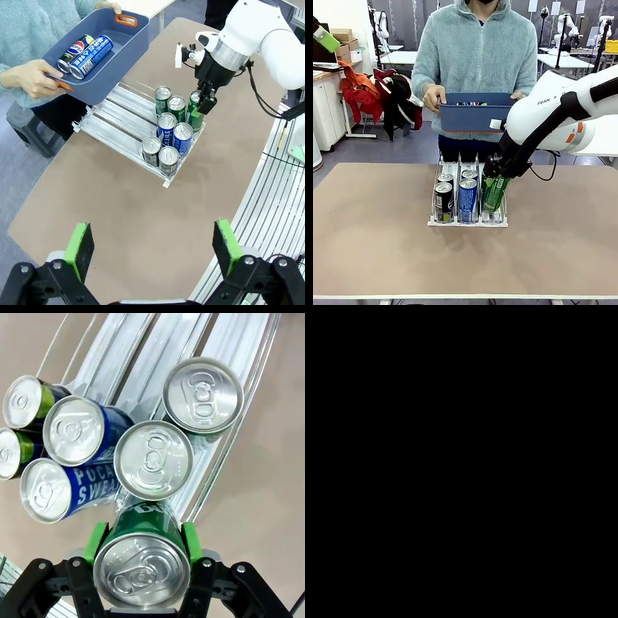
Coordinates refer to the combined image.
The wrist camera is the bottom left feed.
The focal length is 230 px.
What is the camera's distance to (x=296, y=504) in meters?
0.258

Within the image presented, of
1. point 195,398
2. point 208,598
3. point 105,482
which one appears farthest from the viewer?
point 105,482

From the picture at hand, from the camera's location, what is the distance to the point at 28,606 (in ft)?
0.241

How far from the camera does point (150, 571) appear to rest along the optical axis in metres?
0.103

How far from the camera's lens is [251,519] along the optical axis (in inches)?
10.66

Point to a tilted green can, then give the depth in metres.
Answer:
[141,570], 0.103 metres

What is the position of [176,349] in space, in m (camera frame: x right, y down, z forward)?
(0.033, -0.152, 0.272)

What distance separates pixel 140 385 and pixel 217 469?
0.478 feet

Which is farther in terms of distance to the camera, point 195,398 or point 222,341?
point 222,341

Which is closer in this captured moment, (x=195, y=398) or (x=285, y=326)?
(x=195, y=398)

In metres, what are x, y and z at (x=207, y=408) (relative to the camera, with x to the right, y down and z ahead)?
(0.036, -0.037, 0.142)

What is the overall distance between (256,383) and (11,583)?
0.773m

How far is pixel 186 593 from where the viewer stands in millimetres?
83

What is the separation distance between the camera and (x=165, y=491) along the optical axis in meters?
0.149

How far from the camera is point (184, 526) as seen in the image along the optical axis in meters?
0.138

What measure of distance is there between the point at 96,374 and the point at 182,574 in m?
0.278

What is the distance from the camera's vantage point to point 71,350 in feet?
1.011

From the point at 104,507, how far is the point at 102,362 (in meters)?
0.204
